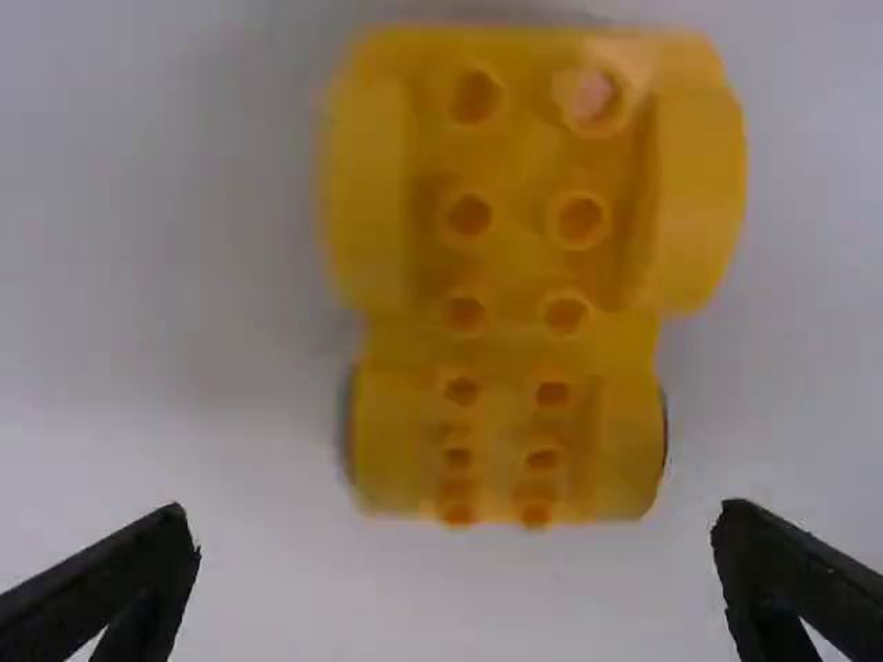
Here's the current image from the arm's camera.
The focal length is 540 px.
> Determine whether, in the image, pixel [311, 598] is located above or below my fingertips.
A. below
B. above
A.
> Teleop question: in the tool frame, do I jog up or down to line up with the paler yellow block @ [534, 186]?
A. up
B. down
A.
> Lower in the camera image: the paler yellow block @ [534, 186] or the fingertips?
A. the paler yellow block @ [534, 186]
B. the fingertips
B.
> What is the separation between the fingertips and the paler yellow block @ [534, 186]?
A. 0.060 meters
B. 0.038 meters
A.
